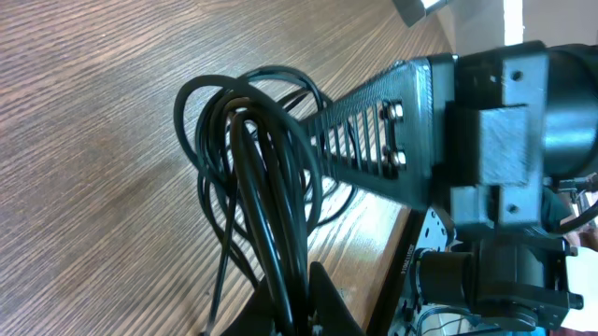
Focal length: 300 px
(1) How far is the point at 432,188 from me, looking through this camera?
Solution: About 0.132 m.
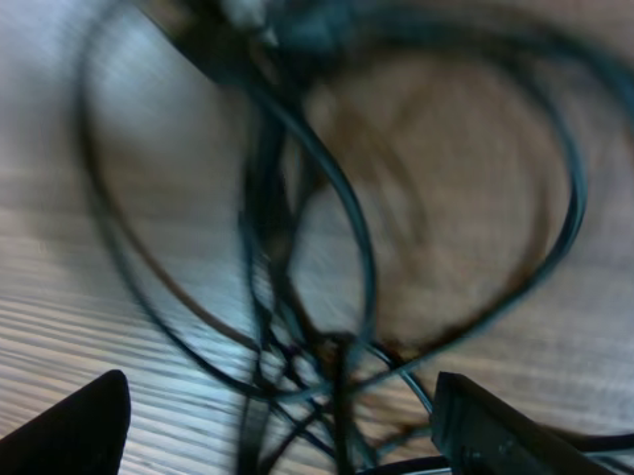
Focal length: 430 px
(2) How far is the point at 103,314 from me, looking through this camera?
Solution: About 0.181 m.
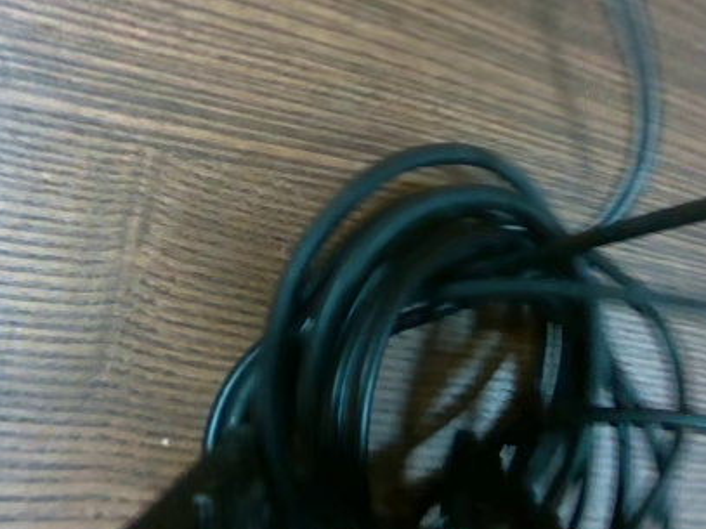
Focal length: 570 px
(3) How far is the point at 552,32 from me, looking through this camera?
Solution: About 0.144 m.
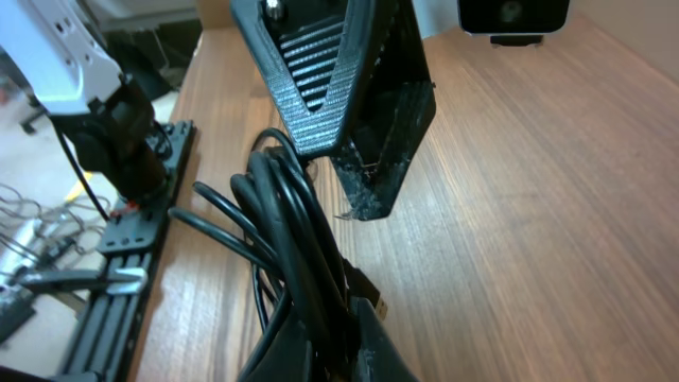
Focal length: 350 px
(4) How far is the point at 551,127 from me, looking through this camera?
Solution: About 0.476 m.
